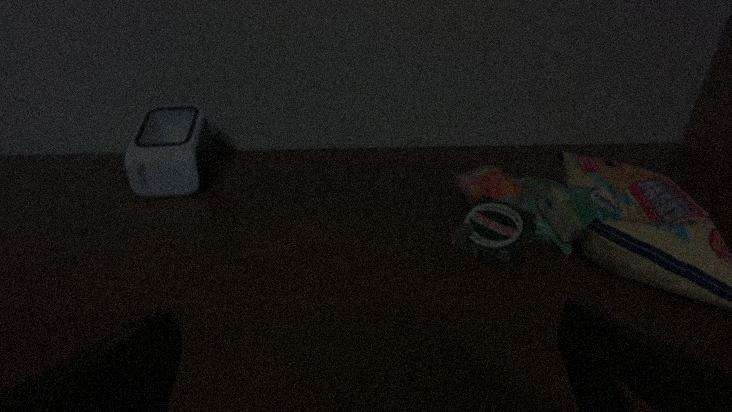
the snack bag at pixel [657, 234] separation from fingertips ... 13.4in
